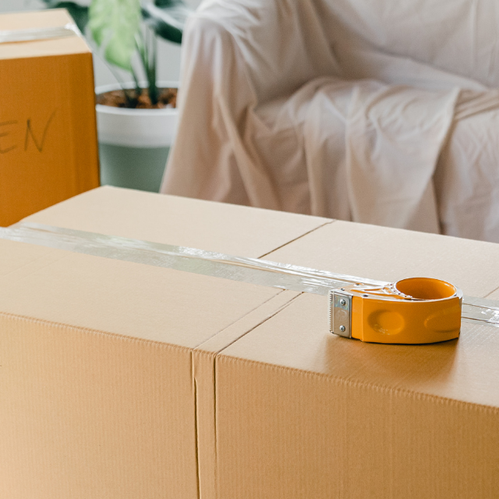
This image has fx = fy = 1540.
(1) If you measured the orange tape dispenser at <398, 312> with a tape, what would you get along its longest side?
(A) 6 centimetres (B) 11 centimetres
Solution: (B)
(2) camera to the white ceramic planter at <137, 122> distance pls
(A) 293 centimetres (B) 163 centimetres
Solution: (A)
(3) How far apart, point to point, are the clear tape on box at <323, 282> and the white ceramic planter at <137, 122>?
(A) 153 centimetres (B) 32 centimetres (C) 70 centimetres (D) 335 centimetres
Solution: (A)
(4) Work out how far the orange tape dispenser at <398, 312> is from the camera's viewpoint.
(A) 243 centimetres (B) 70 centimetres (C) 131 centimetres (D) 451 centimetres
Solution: (C)
